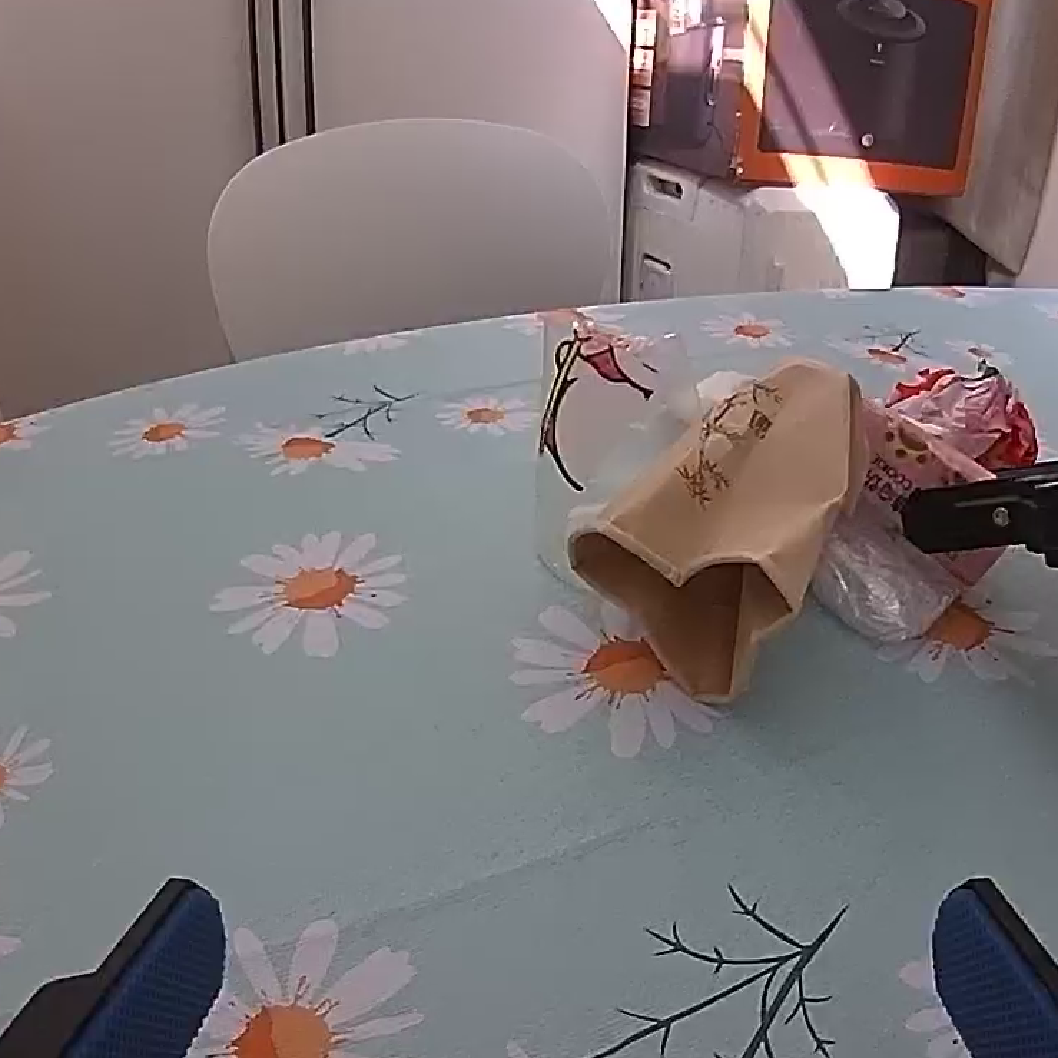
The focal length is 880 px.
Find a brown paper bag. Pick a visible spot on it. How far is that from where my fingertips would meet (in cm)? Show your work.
Where the fingertips would meet: at (573, 871), depth ≈ 13.1 cm
Brown paper bag: at (722, 511), depth ≈ 20.9 cm
Ahead = object depth − fingertip depth = 20.9 − 13.1 = 7.8 cm
Right of the fingertips ≈ 3.6 cm
Down from the fingertips ≈ -6.6 cm
Total distance = √(ahead² + right² + down²) = √(7.8² + 3.6² + (-6.6)²) = 10.8 cm
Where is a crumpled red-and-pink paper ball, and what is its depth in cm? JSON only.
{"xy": [965, 411], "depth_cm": 29.8}
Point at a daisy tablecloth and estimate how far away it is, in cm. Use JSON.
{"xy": [292, 799], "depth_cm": 20.0}
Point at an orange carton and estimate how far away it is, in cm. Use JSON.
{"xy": [879, 53], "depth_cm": 92.8}
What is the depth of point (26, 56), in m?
0.731
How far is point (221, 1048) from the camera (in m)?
0.150
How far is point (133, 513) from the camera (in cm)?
30.0
